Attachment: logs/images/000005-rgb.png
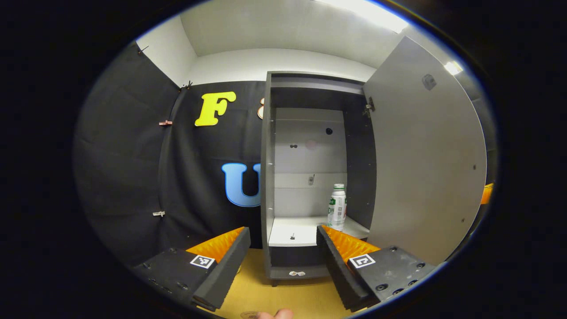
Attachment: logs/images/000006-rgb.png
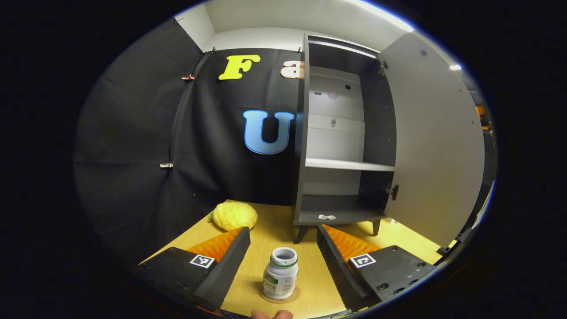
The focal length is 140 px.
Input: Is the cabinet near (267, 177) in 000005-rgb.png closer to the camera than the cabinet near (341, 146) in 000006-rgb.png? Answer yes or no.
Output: Yes.
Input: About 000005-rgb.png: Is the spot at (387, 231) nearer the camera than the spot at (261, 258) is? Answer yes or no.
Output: Yes.
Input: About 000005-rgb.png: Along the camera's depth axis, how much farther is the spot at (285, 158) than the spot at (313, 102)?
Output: 0.096 m.
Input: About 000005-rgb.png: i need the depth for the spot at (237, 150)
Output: 0.850 m.
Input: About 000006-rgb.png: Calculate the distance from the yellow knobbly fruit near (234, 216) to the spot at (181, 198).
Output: 0.633 m.
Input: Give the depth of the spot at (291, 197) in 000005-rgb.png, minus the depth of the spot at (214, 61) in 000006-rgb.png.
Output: -0.100 m.
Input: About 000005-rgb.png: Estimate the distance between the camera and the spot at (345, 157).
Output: 0.678 m.
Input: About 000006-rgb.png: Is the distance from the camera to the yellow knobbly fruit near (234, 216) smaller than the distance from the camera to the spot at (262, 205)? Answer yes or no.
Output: Yes.
